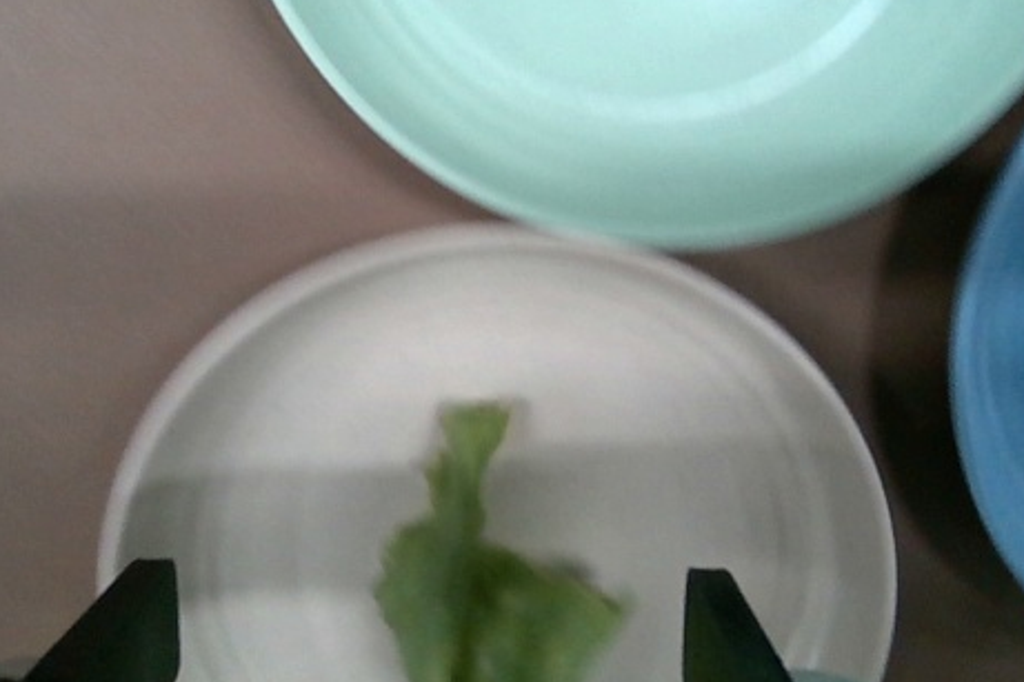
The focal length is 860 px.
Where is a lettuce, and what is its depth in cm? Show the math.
Location: (485, 632)
Edges: (378, 604), (627, 604)
Size in pixels = 627 - 378 = 249 px
True size ≈ 6.2 cm
Distance from the camera = focal length * true size / size in pixels = 860 * 6.2 / 249 = 21.4 cm
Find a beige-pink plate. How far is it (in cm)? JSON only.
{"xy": [703, 385], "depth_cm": 21.5}
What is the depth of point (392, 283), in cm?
20.5
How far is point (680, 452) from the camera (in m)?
0.223
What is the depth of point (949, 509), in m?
0.237
